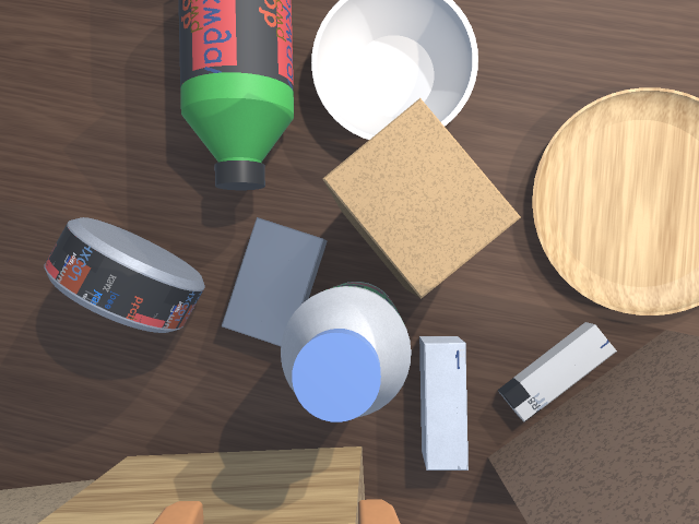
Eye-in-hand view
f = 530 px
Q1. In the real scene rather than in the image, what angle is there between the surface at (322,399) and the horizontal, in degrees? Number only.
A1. 0

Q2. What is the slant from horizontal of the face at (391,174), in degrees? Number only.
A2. 0

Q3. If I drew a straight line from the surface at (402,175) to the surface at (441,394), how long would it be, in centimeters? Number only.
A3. 15

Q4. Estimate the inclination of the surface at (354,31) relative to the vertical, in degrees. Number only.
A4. 45

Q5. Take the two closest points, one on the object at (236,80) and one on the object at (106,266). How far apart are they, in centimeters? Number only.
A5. 5

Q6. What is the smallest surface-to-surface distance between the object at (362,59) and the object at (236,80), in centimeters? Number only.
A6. 1

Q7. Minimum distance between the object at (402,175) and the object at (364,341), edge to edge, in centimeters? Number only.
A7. 1

